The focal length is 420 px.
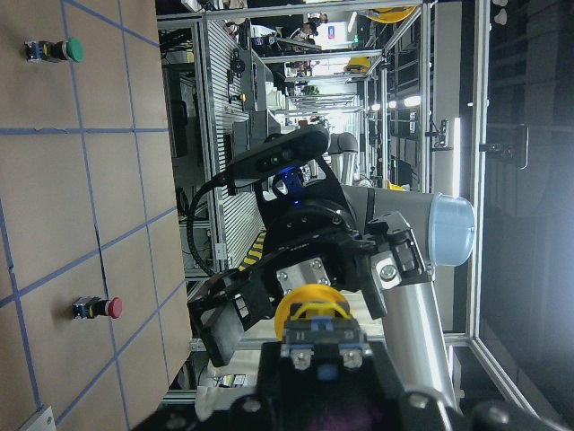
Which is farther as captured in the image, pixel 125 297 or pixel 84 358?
pixel 125 297

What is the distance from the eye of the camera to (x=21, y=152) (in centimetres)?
64.0

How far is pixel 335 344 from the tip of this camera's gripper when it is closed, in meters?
0.020

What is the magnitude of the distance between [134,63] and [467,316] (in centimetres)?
125.4

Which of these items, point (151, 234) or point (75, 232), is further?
point (151, 234)

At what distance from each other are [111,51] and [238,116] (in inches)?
56.80

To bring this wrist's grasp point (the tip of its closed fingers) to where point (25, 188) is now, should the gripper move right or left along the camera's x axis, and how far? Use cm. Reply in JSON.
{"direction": "left", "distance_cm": 42.3}

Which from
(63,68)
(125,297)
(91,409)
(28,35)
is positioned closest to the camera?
(28,35)

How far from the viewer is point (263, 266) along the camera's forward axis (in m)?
0.273

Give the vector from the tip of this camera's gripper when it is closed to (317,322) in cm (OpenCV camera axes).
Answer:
(-0.1, -1.6, 0.2)

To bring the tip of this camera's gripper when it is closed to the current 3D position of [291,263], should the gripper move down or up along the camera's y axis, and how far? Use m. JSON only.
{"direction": "up", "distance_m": 0.026}

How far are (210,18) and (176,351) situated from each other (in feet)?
4.513

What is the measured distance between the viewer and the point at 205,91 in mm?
1838

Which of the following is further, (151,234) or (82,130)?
(151,234)

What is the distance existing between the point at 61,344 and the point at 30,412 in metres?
0.116

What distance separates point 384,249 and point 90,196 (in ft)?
2.433

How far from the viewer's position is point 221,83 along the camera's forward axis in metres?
2.019

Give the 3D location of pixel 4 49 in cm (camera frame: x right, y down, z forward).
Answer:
(-42.0, -24.6, 60.8)

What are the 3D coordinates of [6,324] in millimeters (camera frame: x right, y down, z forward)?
(-408, 155, 598)

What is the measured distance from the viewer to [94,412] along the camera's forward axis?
0.812 metres

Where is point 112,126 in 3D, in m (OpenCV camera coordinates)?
(-0.394, -0.202, 0.926)

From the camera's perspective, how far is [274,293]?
274 millimetres

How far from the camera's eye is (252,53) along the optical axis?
8.142 ft

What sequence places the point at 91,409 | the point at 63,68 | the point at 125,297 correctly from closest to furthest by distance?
the point at 63,68, the point at 91,409, the point at 125,297

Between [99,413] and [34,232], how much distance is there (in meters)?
0.402

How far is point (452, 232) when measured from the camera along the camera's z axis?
0.412 meters

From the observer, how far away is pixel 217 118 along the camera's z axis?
1.921 metres
